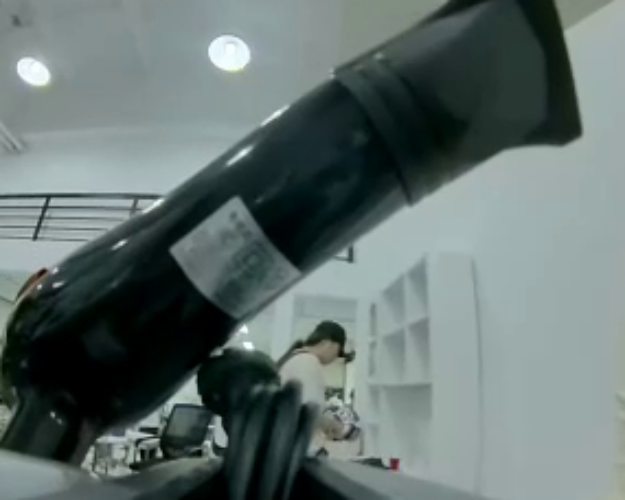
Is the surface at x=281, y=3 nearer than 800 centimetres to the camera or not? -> Yes
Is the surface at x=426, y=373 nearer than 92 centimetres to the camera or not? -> No
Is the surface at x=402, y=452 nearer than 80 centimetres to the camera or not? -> No
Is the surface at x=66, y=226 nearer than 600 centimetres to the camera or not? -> Yes
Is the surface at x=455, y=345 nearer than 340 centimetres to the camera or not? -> Yes
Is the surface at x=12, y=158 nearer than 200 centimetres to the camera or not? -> No
